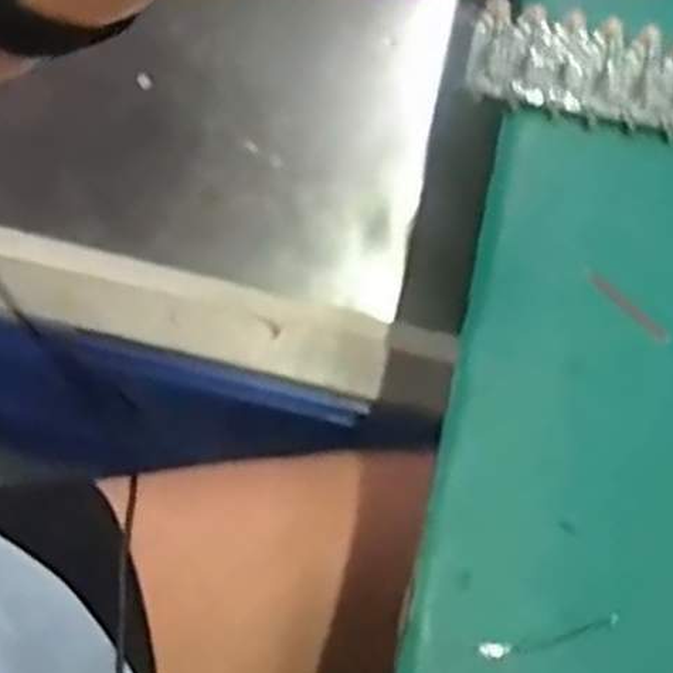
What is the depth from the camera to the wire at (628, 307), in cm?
39.0
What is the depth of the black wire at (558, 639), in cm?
33.8
